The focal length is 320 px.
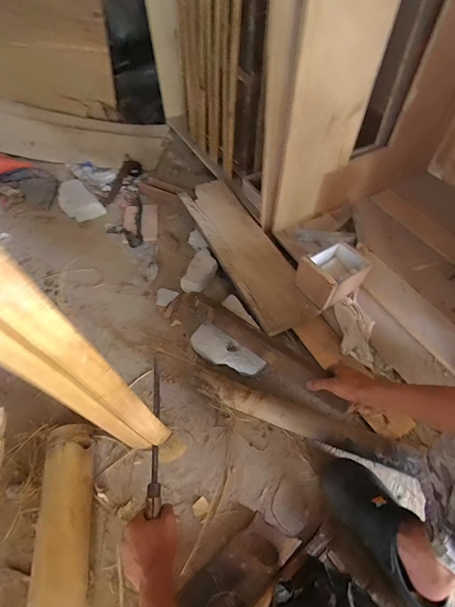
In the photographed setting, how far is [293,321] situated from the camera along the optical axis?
2.880ft

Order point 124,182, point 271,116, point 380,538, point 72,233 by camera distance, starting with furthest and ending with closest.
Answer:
1. point 124,182
2. point 72,233
3. point 271,116
4. point 380,538

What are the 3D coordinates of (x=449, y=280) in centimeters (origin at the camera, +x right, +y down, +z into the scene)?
(64.8, -6.8, 92.5)

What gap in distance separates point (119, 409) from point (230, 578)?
443mm

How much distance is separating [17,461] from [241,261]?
770 mm

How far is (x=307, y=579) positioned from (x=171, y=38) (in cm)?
173.7

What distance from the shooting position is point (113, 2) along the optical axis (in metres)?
1.371

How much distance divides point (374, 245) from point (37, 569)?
1.134 metres

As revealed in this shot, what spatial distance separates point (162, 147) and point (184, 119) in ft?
0.529

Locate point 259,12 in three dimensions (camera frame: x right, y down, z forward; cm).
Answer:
(8.1, -73.4, 79.7)

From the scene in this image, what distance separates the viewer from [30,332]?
26.2 cm

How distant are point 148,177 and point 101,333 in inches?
29.26

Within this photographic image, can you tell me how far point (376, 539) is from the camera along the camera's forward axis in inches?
24.07

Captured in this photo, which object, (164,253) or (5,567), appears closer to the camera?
(5,567)

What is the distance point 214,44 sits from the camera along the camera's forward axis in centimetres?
97.3

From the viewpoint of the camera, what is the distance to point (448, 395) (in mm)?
435

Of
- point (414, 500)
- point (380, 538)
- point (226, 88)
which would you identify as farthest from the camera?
point (226, 88)

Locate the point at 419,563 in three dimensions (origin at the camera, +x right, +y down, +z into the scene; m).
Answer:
(0.329, 0.446, 0.543)

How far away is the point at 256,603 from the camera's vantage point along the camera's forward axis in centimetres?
57.2

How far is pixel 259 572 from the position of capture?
0.599m

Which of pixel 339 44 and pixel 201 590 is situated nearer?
pixel 201 590

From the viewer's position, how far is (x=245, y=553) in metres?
0.619

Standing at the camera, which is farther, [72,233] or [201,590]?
[72,233]
